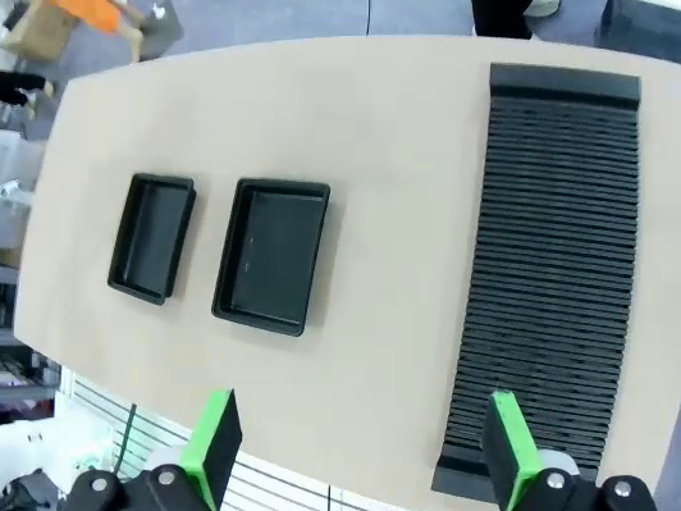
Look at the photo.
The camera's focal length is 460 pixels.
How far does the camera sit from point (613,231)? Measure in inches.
17.0

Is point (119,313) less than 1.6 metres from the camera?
yes

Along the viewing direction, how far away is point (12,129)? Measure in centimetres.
249.2

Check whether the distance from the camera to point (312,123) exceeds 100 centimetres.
no

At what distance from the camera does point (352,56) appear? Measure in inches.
23.8

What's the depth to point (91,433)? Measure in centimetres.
86.4

